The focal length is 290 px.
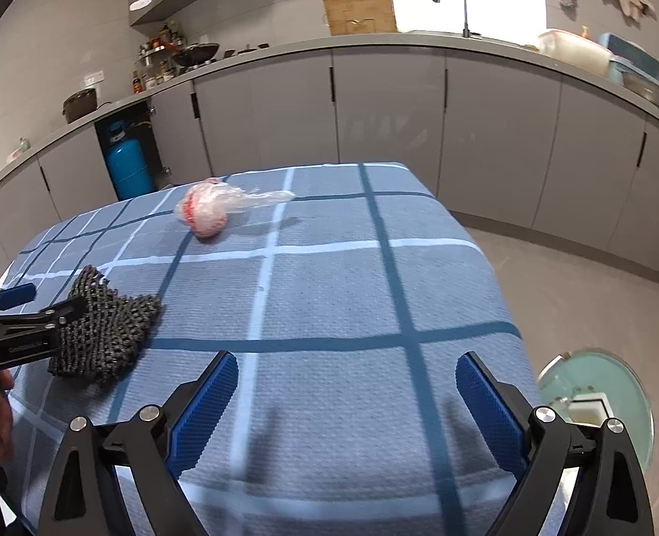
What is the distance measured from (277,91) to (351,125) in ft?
1.22

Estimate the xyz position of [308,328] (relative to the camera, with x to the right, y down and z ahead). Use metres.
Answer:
(-0.015, 0.041, 0.193)

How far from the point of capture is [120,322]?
18.7 centimetres

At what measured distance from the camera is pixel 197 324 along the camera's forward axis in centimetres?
20.4

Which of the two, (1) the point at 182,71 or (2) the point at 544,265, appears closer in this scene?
(2) the point at 544,265

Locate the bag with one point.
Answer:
[209,207]

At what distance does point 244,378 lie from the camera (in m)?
0.17

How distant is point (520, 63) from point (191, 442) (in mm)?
1126

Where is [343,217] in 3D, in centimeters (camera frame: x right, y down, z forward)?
(1.4, -5.2, 29.7)

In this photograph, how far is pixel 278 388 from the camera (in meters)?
0.16

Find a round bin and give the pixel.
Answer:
[625,403]

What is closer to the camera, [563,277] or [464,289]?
[464,289]

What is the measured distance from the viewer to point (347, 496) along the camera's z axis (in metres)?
0.10

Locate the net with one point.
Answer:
[107, 334]

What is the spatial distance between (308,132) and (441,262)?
1.09 metres

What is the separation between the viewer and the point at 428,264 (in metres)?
0.23

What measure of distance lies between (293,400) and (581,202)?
1.22 metres

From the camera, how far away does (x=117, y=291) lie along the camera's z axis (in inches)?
9.36

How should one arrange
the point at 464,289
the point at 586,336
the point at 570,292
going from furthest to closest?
the point at 570,292, the point at 586,336, the point at 464,289

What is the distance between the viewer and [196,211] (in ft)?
0.86
